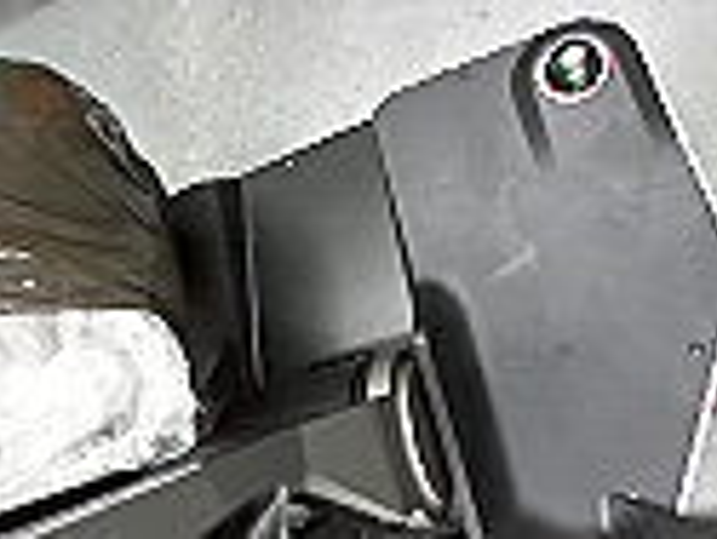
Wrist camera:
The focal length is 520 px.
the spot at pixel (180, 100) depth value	0.95 m
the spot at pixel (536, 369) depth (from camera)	0.38 m
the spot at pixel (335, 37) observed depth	0.83 m
